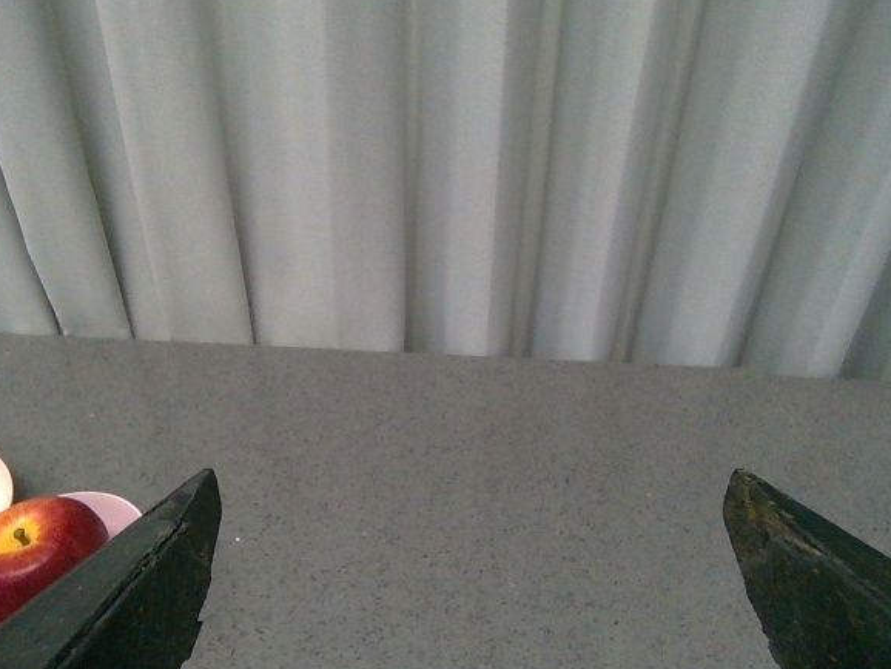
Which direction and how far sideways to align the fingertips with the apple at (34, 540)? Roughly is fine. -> 23 centimetres left.
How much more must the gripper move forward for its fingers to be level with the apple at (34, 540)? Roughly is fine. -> 17 centimetres.
